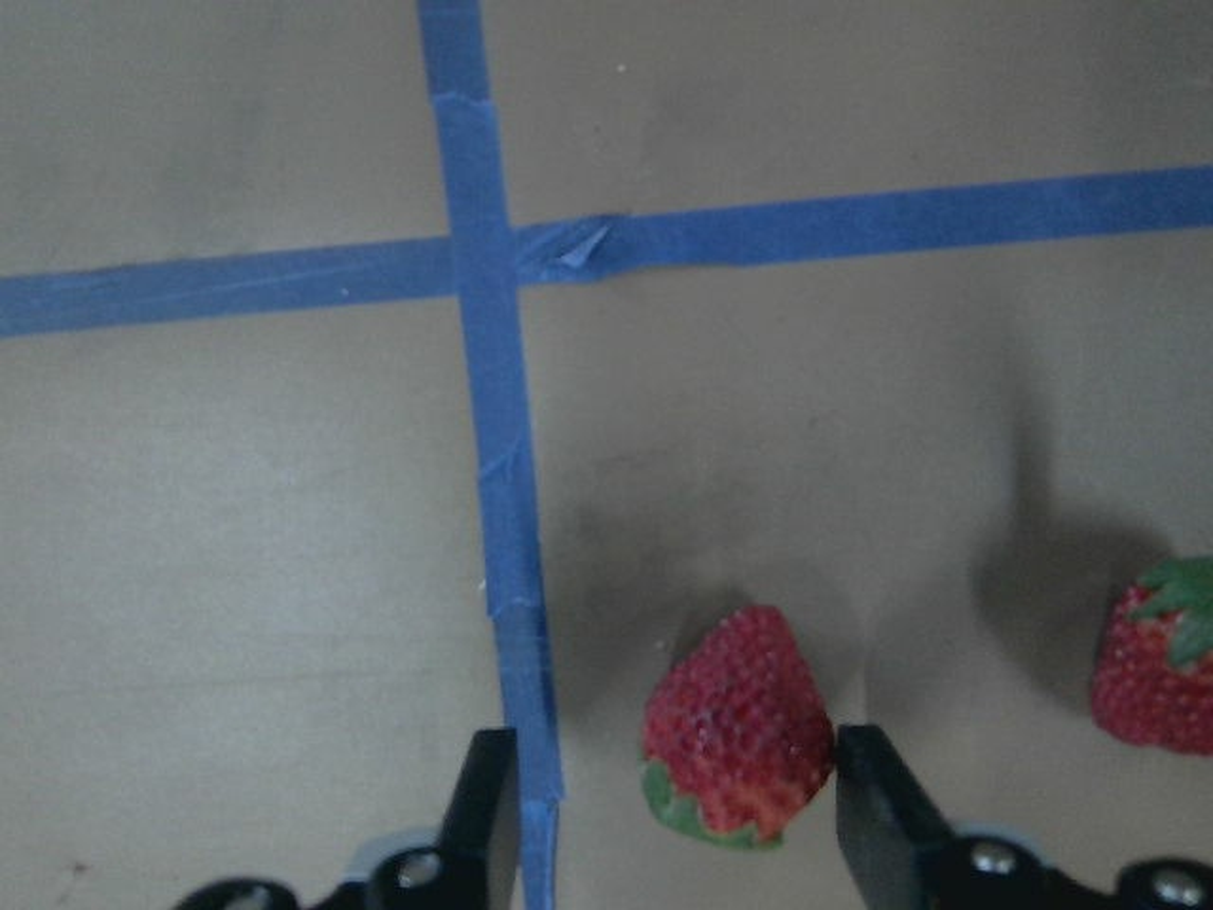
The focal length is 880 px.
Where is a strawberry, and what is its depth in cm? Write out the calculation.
Pixel: (740, 730)
Endpoints: (673, 825), (800, 655)
Size in the image = sqrt((800 - 673)^2 + (825 - 655)^2) = 212 px
Real size: about 3.6 cm
Depth = focal length * real size / size in the image = 880 * 3.6 / 212 = 14.9 cm
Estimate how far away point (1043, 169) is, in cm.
14.7
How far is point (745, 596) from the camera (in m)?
0.162
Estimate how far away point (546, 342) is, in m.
0.153
